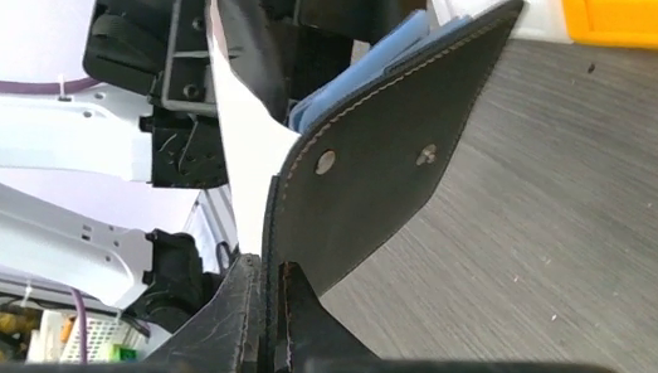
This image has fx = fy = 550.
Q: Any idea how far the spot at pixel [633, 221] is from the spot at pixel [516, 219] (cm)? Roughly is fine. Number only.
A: 7
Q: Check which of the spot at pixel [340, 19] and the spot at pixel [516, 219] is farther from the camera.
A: spot at pixel [516, 219]
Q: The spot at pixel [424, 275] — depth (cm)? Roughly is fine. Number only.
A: 41
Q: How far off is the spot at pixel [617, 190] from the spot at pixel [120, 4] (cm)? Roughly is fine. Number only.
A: 29
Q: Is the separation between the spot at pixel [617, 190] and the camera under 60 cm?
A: yes
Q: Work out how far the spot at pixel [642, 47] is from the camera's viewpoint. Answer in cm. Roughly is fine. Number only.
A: 32
